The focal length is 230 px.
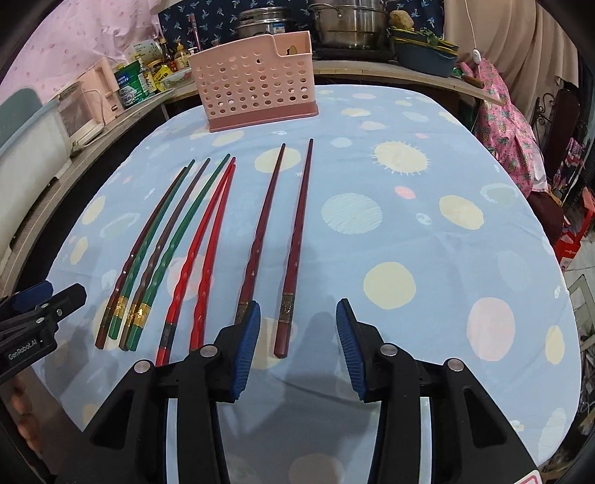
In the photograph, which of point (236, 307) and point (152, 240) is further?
point (152, 240)

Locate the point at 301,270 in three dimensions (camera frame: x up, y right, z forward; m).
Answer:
(-0.014, 0.002, 0.157)

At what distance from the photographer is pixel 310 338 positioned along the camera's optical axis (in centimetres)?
12.8

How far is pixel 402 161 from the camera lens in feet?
0.714

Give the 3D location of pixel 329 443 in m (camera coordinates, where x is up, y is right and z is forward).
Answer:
(-0.102, 0.016, 0.089)

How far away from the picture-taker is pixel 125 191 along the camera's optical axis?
0.269 m

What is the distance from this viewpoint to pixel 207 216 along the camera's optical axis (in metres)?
0.198

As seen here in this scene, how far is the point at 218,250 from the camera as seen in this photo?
0.577 ft

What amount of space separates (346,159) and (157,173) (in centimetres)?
26.2

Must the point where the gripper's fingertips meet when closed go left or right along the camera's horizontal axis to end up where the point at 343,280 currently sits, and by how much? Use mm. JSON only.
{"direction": "right", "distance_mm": 28}

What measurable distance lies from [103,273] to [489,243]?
1.221 ft

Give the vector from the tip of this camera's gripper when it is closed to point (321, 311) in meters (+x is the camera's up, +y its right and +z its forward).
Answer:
(-0.001, 0.013, 0.008)

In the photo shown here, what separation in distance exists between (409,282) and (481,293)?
5.9 cm

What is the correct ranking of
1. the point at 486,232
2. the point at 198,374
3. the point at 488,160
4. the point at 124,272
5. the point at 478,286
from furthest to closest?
the point at 488,160
the point at 124,272
the point at 486,232
the point at 478,286
the point at 198,374

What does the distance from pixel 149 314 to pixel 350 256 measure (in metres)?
0.159

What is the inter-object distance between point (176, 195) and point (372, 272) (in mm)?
222

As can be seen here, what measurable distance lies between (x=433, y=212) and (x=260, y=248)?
0.482 feet

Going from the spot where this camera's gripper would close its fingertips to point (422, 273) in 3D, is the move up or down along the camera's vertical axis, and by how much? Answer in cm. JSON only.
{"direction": "up", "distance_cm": 2.0}

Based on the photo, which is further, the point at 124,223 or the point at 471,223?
the point at 124,223

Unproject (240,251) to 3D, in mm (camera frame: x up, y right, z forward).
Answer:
(-1, -44, 173)

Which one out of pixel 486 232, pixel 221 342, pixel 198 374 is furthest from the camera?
pixel 486 232

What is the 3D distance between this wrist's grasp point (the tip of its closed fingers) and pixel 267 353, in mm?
31

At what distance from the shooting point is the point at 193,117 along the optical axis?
0.423 m

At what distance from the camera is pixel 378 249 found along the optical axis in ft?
0.518

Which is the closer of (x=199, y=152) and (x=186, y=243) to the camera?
(x=186, y=243)

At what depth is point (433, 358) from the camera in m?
0.107

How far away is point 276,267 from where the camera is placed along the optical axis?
161 mm
